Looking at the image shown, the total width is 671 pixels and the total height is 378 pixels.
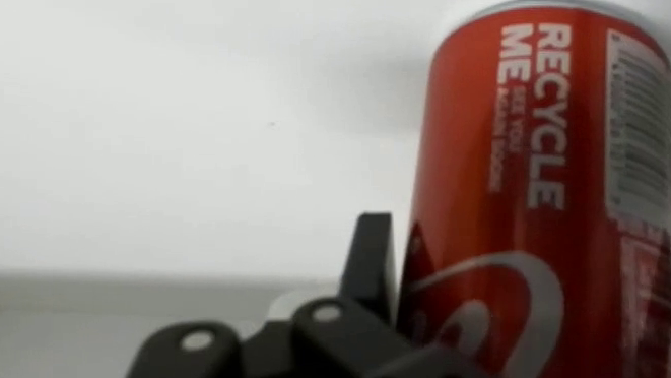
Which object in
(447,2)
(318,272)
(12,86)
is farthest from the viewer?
(318,272)

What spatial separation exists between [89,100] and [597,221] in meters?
0.157

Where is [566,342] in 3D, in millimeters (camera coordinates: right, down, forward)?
(40, 27, 125)

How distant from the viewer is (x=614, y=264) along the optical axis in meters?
0.131

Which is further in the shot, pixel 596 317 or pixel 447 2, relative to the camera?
pixel 447 2

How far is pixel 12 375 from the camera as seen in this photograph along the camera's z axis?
19.13 inches

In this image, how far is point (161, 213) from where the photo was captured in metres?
0.311

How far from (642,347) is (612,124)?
0.043 metres

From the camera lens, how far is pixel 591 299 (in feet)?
0.419

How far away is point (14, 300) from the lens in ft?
1.603

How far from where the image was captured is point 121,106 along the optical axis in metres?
0.229

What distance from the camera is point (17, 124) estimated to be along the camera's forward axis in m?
0.255

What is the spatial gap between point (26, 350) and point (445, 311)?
1.366 feet

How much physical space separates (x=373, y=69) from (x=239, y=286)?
0.224 meters

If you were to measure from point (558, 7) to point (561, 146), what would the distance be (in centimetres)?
3.1

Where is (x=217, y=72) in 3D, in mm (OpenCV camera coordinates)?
(-30, -31, 202)

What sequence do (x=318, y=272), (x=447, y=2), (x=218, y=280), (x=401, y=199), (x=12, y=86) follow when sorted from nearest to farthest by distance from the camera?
(x=447, y=2)
(x=12, y=86)
(x=401, y=199)
(x=318, y=272)
(x=218, y=280)

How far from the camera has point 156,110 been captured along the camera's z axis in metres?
0.228

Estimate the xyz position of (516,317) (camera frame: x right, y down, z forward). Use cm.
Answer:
(3.2, 2.3, 12.9)

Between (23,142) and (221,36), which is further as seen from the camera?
(23,142)

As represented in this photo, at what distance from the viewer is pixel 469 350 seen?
0.428 ft

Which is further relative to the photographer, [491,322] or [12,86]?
[12,86]

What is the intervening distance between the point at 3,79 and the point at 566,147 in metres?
0.166
